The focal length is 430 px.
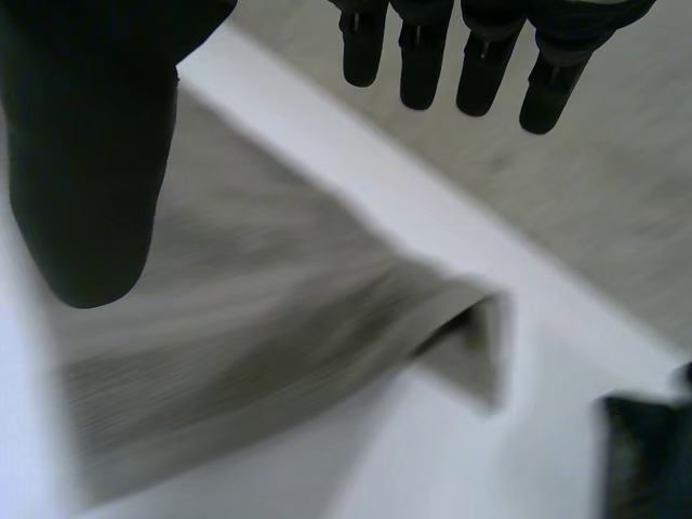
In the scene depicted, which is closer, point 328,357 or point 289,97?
point 328,357

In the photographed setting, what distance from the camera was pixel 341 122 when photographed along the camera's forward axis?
2.177ft

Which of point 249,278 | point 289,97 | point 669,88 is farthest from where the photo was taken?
point 289,97

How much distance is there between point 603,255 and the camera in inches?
23.16

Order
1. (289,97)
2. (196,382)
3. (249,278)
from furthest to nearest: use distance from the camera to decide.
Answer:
(289,97), (249,278), (196,382)

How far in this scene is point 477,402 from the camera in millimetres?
316

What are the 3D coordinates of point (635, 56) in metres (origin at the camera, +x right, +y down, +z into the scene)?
(0.348, -0.237, 0.501)

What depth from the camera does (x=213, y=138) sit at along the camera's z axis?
443 mm

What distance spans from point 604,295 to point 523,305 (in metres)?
0.212

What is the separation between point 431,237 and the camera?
49.7 centimetres

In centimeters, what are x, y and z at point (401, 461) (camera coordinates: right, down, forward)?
(3.6, 12.3, 25.4)

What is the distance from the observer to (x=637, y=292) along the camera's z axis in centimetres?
58.2

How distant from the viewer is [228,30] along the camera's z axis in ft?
2.547

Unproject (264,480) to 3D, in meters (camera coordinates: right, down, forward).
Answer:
(-0.038, 0.111, 0.208)

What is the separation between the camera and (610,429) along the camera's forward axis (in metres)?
0.327

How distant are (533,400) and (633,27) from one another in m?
0.452

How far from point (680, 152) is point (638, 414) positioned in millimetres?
356

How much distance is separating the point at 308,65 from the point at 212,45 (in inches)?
6.22

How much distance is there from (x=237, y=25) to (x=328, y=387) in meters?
0.740

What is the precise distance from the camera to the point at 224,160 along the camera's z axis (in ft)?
1.375

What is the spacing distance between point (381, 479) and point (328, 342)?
88 mm

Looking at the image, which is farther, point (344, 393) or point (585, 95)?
point (585, 95)

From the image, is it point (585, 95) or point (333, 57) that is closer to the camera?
point (585, 95)
